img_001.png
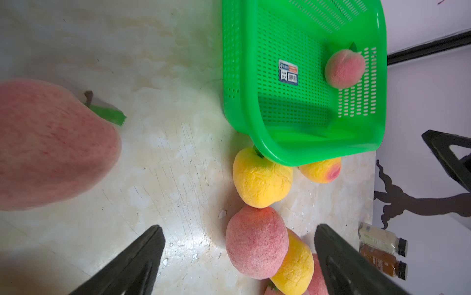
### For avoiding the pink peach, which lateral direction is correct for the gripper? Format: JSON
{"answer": "right"}

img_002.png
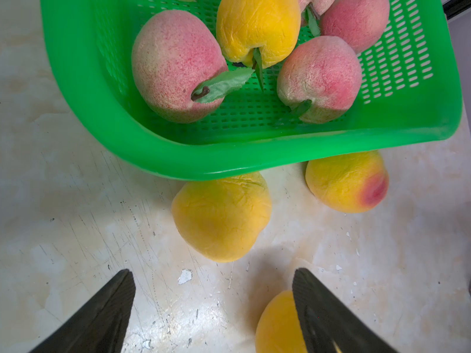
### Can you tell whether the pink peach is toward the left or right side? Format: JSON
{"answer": "right"}

